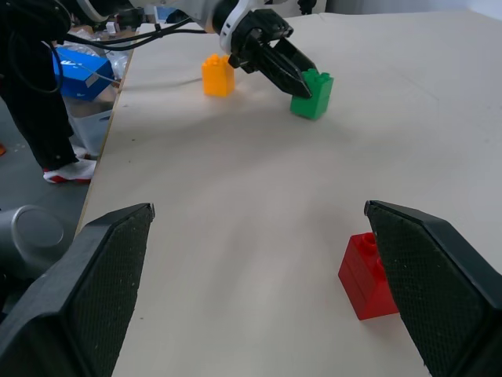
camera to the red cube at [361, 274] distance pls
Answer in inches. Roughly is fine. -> 6 in.
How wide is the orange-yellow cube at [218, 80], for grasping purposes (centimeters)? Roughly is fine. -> 4 cm.
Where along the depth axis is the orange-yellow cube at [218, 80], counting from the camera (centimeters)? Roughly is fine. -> 36 cm.
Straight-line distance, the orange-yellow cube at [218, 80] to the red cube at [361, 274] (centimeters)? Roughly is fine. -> 28 cm.
